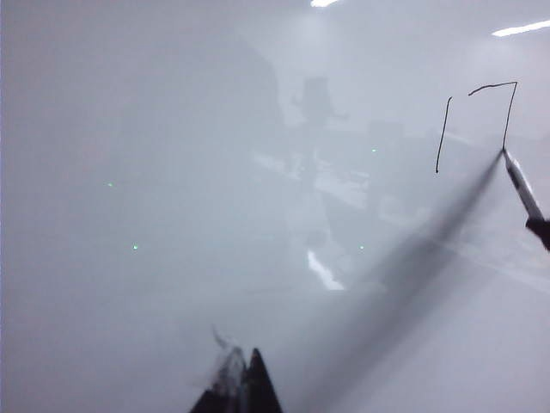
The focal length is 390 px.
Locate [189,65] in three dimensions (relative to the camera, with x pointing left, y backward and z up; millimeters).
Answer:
(60, -252, 91)

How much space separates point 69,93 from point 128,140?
0.04 metres

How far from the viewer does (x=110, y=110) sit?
233 millimetres

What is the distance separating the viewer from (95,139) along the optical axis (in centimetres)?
22.9

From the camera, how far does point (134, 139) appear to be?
0.24 m

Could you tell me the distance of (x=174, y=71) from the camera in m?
0.25

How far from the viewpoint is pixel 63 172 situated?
221mm

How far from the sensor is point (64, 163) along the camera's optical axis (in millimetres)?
222

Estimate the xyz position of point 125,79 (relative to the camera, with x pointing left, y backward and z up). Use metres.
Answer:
(0.095, -0.236, 0.077)

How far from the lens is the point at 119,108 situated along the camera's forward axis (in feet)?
0.77

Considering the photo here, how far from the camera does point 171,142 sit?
0.25 metres

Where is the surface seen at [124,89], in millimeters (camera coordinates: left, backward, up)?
(95, -236, 71)

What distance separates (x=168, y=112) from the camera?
24.8cm
